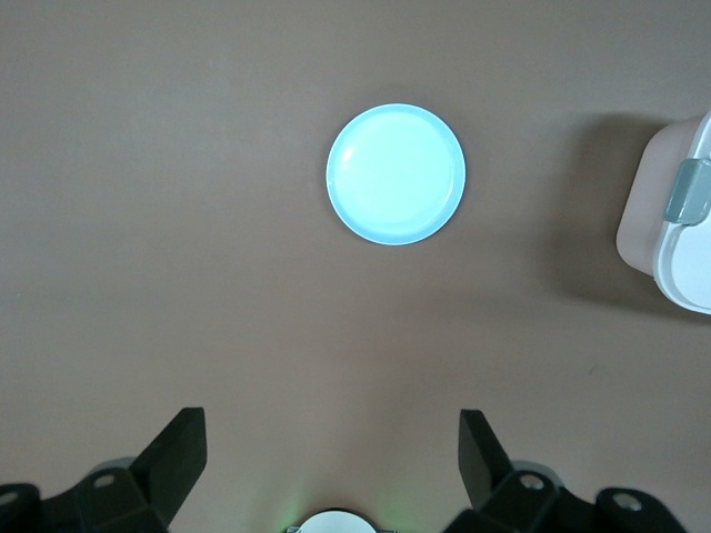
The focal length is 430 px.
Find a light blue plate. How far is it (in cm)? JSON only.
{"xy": [396, 172], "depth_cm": 58.9}
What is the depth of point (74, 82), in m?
0.588
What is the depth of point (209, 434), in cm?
69.1
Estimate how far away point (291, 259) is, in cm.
62.5
